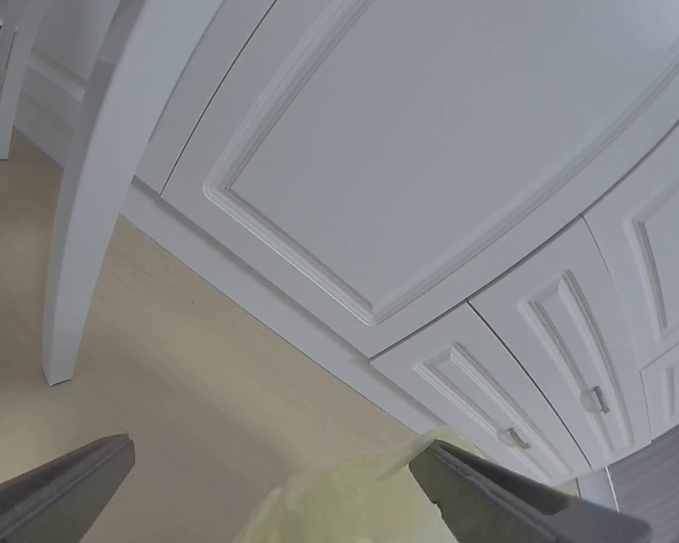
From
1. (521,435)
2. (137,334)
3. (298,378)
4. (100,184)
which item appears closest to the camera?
(100,184)

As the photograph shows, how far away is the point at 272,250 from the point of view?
400 mm

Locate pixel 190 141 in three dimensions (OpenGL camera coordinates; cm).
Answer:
(-17.2, 16.0, -32.6)

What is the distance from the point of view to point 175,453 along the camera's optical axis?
10.41 inches

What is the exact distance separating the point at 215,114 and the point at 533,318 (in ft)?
1.614

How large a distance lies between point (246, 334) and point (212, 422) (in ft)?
0.508

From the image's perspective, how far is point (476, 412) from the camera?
542mm

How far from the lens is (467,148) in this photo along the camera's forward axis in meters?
0.314

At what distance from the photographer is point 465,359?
47.3cm

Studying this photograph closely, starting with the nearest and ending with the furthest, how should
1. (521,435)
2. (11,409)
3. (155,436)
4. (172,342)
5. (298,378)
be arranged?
(11,409) < (155,436) < (172,342) < (298,378) < (521,435)

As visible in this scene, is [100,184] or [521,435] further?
[521,435]

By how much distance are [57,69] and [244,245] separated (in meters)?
0.371

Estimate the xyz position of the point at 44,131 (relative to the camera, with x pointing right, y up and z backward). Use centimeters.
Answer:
(-44.5, 23.5, -31.9)

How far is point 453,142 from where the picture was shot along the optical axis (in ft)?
1.027

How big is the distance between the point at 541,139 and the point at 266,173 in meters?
0.309

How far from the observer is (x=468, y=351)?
462mm

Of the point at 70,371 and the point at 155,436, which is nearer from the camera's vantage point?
the point at 70,371

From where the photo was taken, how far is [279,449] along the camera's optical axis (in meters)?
0.366

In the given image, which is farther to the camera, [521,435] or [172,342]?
[521,435]

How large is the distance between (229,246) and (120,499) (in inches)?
12.98

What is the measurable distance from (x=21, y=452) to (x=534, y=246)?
0.590m

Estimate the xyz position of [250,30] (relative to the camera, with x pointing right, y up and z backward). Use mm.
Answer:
(-79, 249, -261)

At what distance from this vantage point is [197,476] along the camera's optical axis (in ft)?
0.874
